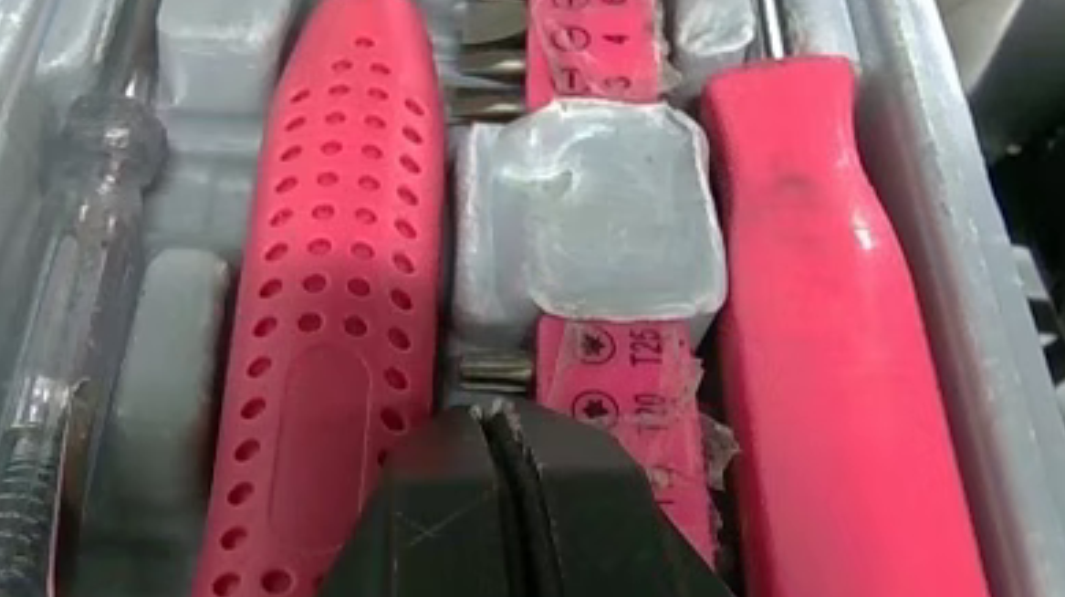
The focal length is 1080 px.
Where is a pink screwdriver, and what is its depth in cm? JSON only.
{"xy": [841, 445], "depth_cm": 9.8}
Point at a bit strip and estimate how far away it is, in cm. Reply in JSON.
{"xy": [587, 6], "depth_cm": 13.3}
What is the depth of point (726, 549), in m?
0.103
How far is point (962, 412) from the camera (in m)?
0.105
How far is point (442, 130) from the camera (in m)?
0.126
